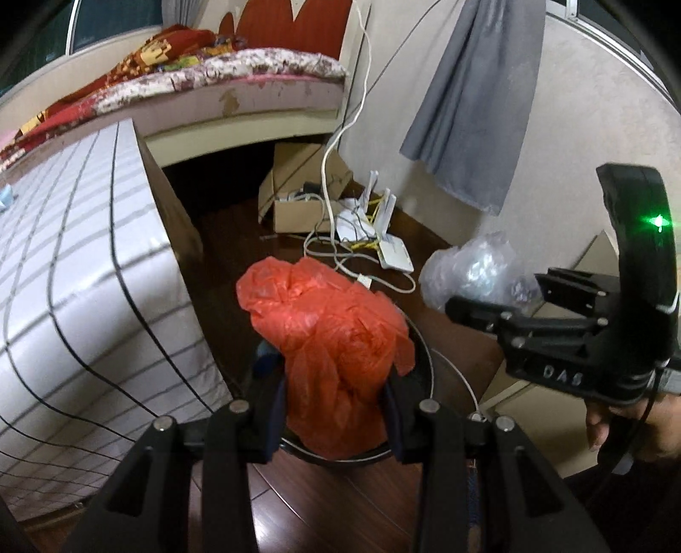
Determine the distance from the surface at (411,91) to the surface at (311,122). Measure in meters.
0.353

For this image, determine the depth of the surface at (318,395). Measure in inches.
3.7

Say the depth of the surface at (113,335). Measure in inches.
3.9

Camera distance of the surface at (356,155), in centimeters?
90.6

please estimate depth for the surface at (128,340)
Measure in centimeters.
10.8

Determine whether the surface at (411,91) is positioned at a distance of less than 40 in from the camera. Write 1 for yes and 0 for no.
1

